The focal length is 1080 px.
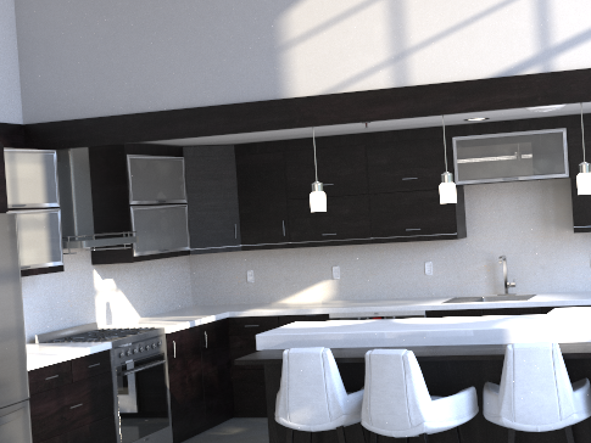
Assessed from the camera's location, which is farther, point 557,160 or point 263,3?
point 557,160

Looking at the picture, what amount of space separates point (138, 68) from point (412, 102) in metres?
1.92

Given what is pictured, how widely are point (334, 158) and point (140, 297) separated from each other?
6.43 ft

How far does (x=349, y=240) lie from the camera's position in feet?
29.2

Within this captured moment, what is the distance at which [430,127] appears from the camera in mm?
8656

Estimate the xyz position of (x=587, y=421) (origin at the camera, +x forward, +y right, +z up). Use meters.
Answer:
(5.69, 1.57, -1.08)

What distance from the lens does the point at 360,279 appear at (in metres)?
9.22

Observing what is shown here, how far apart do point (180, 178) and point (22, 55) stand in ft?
6.02

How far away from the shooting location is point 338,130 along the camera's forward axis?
8464 millimetres

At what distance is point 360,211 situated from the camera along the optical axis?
885cm

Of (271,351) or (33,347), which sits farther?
(33,347)

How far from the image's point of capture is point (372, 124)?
8049mm

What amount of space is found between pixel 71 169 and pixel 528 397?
3.82m

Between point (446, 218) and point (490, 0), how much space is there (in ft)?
8.32

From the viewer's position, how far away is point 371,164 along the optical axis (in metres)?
8.80

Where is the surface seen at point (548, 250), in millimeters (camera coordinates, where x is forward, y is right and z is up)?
(8609, 2048, -231)

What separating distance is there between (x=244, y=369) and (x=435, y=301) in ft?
5.52

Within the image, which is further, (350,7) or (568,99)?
(350,7)

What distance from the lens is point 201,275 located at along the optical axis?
32.1ft

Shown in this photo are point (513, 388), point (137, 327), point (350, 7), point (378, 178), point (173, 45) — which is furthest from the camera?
point (378, 178)

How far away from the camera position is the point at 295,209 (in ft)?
29.7

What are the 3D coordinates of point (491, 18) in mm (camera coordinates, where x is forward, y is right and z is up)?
(6402, 1173, 1214)

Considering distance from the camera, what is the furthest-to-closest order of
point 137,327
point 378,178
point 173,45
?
point 378,178
point 137,327
point 173,45
